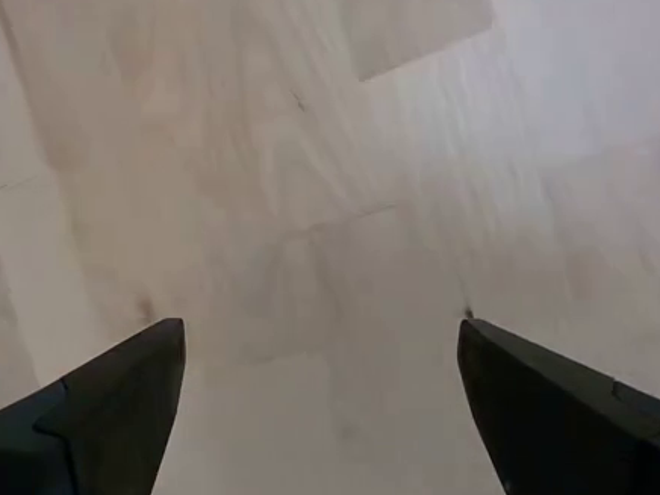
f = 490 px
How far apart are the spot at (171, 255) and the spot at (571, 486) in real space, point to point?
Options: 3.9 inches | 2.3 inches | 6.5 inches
6.5 inches
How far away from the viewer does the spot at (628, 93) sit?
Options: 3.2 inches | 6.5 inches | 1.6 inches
6.5 inches
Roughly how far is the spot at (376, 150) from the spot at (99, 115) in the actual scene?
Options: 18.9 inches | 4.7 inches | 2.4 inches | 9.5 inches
4.7 inches
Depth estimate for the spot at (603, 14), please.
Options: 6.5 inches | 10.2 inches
6.5 inches
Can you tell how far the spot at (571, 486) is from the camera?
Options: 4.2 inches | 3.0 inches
3.0 inches
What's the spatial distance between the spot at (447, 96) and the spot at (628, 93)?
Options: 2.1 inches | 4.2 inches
2.1 inches
